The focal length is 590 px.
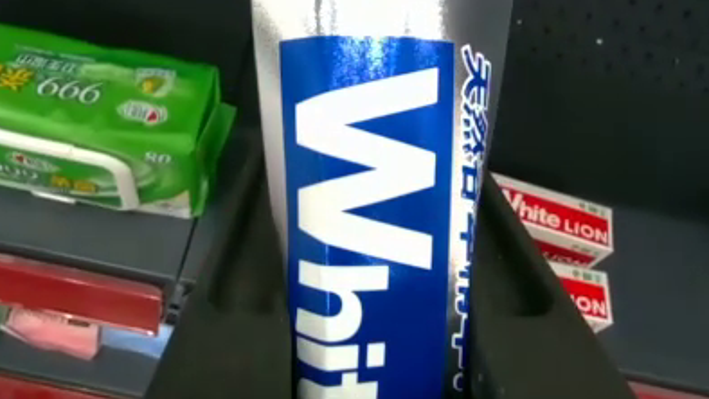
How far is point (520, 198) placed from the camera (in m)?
0.424

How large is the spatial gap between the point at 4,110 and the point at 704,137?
57.8 cm

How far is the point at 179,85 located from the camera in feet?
1.124

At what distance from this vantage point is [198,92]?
1.122 feet

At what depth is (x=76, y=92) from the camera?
12.78 inches

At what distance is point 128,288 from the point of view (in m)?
0.379

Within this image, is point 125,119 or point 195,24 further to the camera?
point 195,24

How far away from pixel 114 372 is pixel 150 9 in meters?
0.467

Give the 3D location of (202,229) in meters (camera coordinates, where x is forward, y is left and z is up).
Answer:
(0.405, 0.107, -0.021)

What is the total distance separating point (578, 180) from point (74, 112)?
0.396m

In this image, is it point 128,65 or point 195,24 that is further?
point 195,24

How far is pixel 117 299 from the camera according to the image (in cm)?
38.2

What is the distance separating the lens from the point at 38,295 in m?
0.383

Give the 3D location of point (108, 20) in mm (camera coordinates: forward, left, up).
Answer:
(503, 220, 159)

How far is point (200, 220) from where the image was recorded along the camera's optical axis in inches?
16.08

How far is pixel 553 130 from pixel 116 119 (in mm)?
380

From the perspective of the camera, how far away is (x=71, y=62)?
0.334 m

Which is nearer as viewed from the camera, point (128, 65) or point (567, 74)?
point (128, 65)

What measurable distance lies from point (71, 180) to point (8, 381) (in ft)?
1.640

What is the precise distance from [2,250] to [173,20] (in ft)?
0.832

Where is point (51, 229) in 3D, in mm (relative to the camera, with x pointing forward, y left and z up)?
(384, 205, -20)
